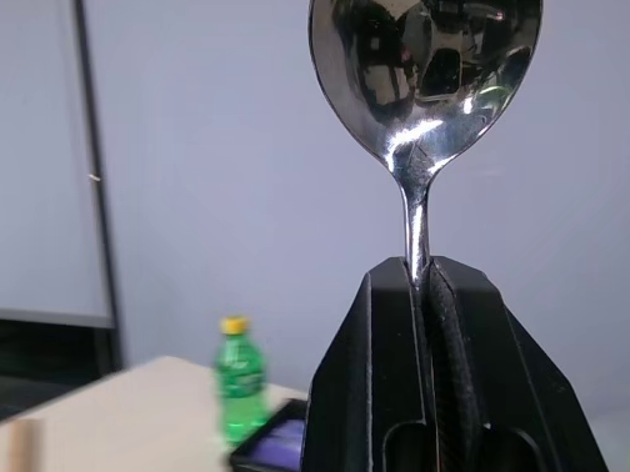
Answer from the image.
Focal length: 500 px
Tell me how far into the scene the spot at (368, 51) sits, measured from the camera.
about 10.2 cm
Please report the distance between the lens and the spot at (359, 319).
about 7.5 cm
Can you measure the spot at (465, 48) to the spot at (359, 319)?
about 6.2 cm
